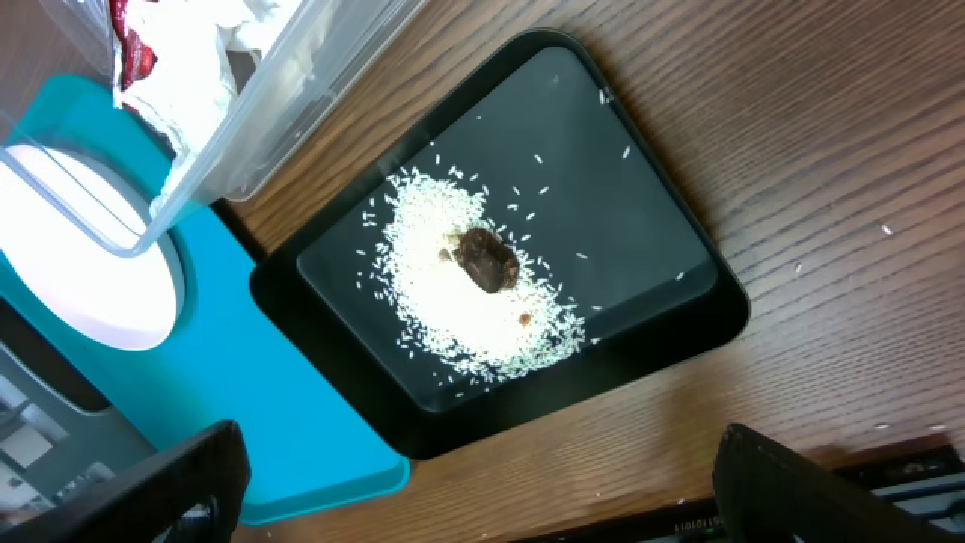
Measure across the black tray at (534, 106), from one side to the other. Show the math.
True size ≈ 19.7 cm
Edge pixels: (398, 141), (571, 404)
Apparent size = √((571 - 398)² + (404 - 141)²) = 315 px
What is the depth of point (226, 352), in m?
0.436
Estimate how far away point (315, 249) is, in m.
0.352
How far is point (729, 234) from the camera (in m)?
0.268
